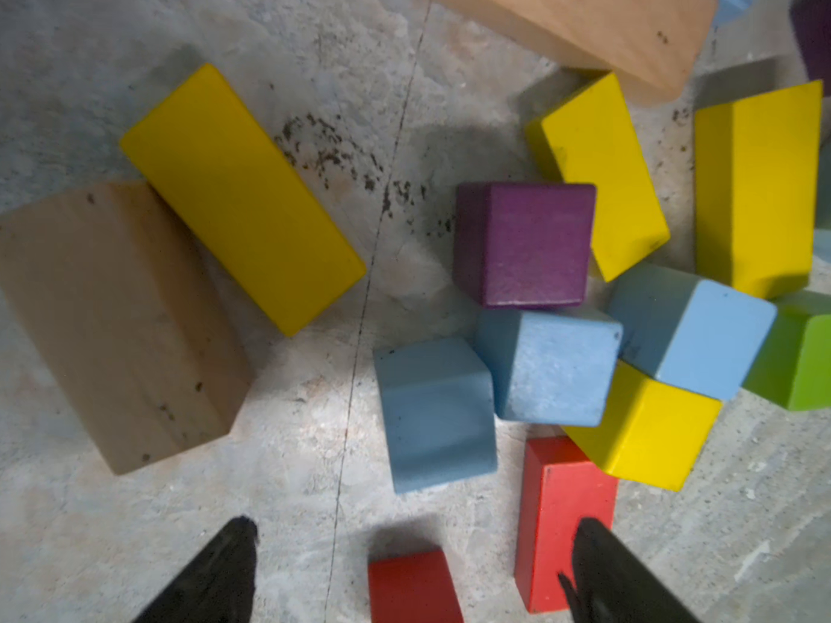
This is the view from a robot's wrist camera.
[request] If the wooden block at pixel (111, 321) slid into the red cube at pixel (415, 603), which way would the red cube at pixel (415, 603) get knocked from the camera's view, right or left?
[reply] right
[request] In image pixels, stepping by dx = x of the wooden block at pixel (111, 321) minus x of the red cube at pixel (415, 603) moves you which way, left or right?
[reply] left
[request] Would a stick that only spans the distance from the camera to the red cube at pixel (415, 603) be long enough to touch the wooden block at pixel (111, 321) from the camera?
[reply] yes
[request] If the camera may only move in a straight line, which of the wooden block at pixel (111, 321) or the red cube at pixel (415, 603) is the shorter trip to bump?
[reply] the wooden block
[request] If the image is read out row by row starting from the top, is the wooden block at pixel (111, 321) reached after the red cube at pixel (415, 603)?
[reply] no
